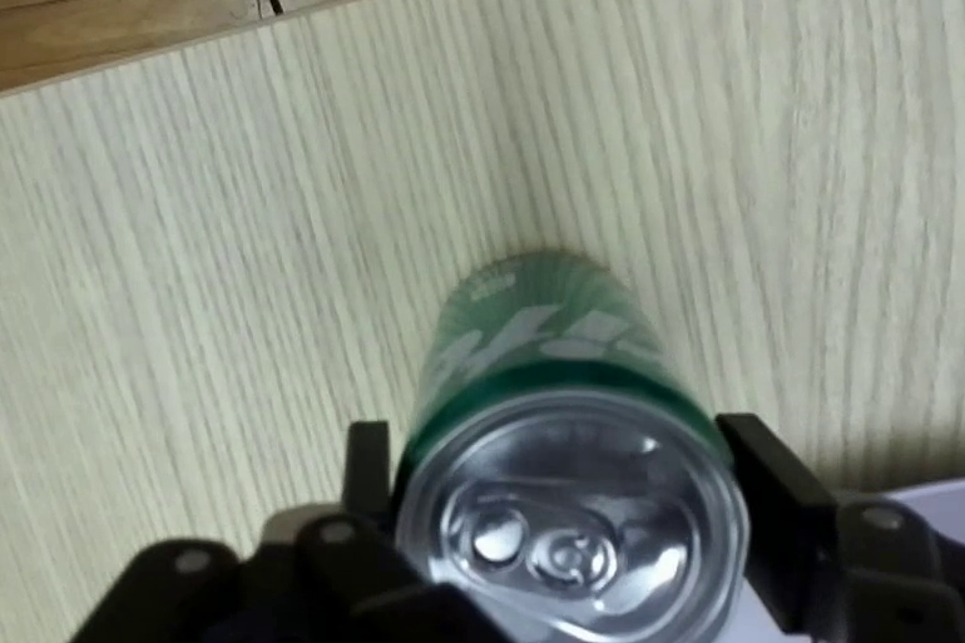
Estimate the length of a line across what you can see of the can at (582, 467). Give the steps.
Actual size ~ 5.2 cm
Opposite edges: (413, 425), (745, 508)
Size in pixels = sqrt((745 - 413)**2 + (508 - 425)**2) = 342 px
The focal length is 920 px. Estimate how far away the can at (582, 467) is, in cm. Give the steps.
Distance = focal length * actual size / size in pixels = 920 * 5.2 / 342 = 14.0 cm
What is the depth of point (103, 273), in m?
0.26
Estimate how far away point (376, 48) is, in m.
0.23
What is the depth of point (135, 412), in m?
0.27
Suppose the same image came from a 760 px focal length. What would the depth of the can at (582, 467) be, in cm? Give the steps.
Distance = focal length * actual size / size in pixels = 760 * 5.2 / 342 = 11.6 cm
